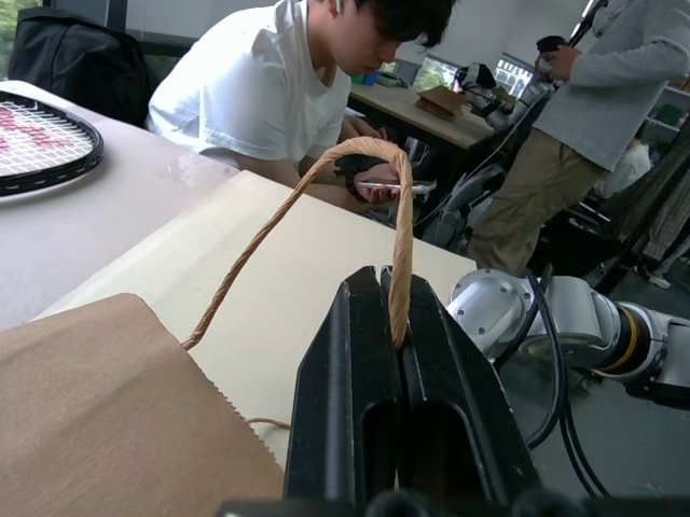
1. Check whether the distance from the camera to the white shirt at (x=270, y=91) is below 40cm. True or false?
False
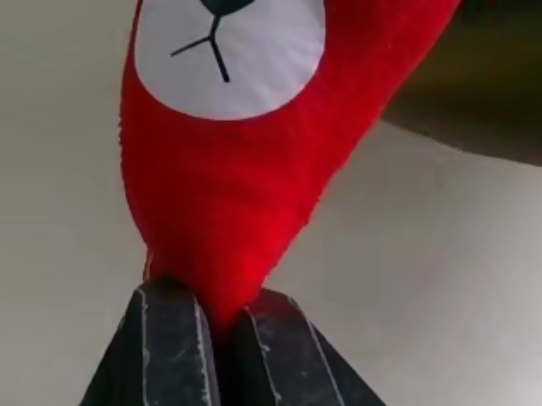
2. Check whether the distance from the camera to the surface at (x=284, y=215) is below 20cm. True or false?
True
